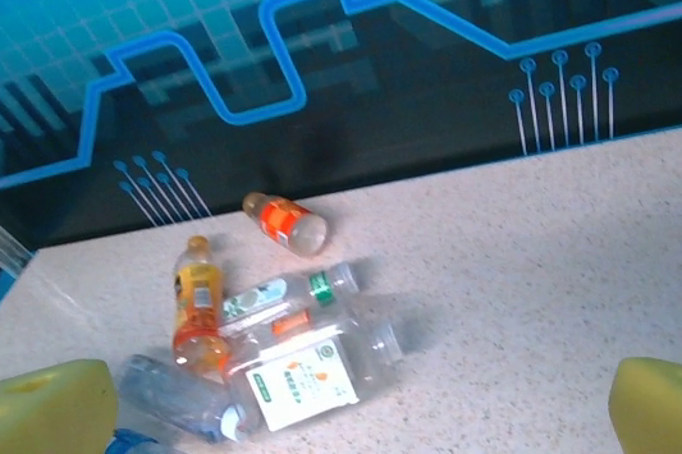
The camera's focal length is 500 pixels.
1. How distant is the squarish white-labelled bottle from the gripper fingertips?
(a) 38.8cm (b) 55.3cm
a
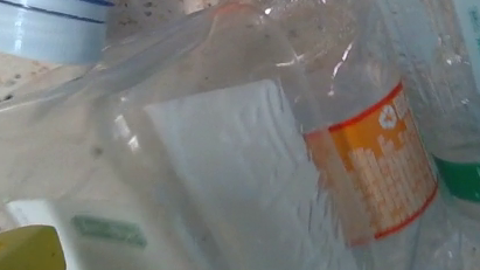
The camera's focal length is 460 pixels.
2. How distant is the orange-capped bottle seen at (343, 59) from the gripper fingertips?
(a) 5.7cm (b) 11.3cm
a
